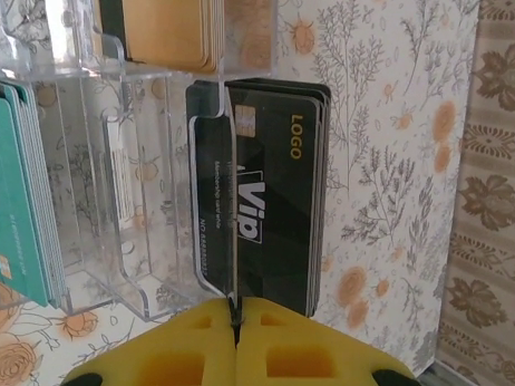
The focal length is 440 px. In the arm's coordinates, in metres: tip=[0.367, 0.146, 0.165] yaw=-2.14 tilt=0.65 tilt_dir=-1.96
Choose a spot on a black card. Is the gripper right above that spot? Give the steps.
Black card: at (277, 191)
Spot straight below the gripper: (41, 152)
Error right in the image ~ 0.052 m
Error up in the image ~ 0.002 m
Image right, in the arm's axes = (cos(yaw), sin(yaw)) = (cos(-2.14), sin(-2.14)) = (-0.539, -0.842)
Image up, in the arm's axes = (-sin(yaw), cos(yaw)) = (0.842, -0.539)
Move = error right * image right + error up * image up = 0.052 * (-0.539, -0.842) + 0.002 * (0.842, -0.539) = (-0.026, -0.045) m
Goal = tip + move = (0.367, 0.146) + (-0.026, -0.045) = (0.341, 0.101) m
Distance to move = sqrt((-0.026)**2 + (-0.045)**2) = 0.052 m
Lined up (within 0.02 m)? 0.052 >= 0.02, so no
